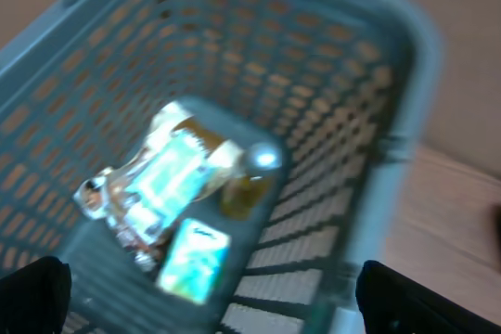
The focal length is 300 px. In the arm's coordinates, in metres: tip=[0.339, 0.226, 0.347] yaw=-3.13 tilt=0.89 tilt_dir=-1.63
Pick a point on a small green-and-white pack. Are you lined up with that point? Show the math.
Small green-and-white pack: at (194, 260)
Where the gripper would land if it went straight down: (185, 295)
Offset right in the picture ~ 0.007 m
Offset up in the picture ~ 0.034 m
Picture right, in the arm's axes = (cos(yaw), sin(yaw)) = (cos(-3.13), sin(-3.13)) = (-1.000, -0.012)
Picture up, in the arm's axes = (-sin(yaw), cos(yaw)) = (0.012, -1.000)
Move = offset right * picture right + offset up * picture up = 0.007 * (-1.000, -0.012) + 0.034 * (0.012, -1.000) = (-0.007, -0.034) m
Goal = tip + move = (0.339, 0.226) + (-0.007, -0.034) = (0.332, 0.192) m
Distance to move = sqrt((-0.007)**2 + (-0.034)**2) = 0.035 m
Lined up (within 0.02 m)? 0.035 >= 0.02, so no
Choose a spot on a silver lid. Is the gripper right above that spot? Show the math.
Silver lid: at (256, 167)
Where the gripper would land if it went straight down: (185, 295)
Offset right in the picture ~ 0.063 m
Offset up in the picture ~ 0.117 m
Picture right, in the arm's axes = (cos(yaw), sin(yaw)) = (cos(-3.13), sin(-3.13)) = (-1.000, -0.012)
Picture up, in the arm's axes = (-sin(yaw), cos(yaw)) = (0.012, -1.000)
Move = offset right * picture right + offset up * picture up = 0.063 * (-1.000, -0.012) + 0.117 * (0.012, -1.000) = (-0.062, -0.118) m
Goal = tip + move = (0.339, 0.226) + (-0.062, -0.118) = (0.277, 0.108) m
Distance to move = sqrt((-0.062)**2 + (-0.118)**2) = 0.133 m
Lined up (within 0.02 m)? 0.133 >= 0.02, so no
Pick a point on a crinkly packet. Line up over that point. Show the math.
Crinkly packet: at (154, 181)
Where the gripper would land if it went straight down: (185, 295)
Offset right in the picture ~ -0.044 m
Offset up in the picture ~ 0.137 m
Picture right, in the arm's axes = (cos(yaw), sin(yaw)) = (cos(-3.13), sin(-3.13)) = (-1.000, -0.012)
Picture up, in the arm's axes = (-sin(yaw), cos(yaw)) = (0.012, -1.000)
Move = offset right * picture right + offset up * picture up = -0.044 * (-1.000, -0.012) + 0.137 * (0.012, -1.000) = (0.046, -0.136) m
Goal = tip + move = (0.339, 0.226) + (0.046, -0.136) = (0.385, 0.090) m
Distance to move = sqrt(0.046**2 + (-0.136)**2) = 0.144 m
Lined up before moving (within 0.02 m)? 0.144 >= 0.02, so no
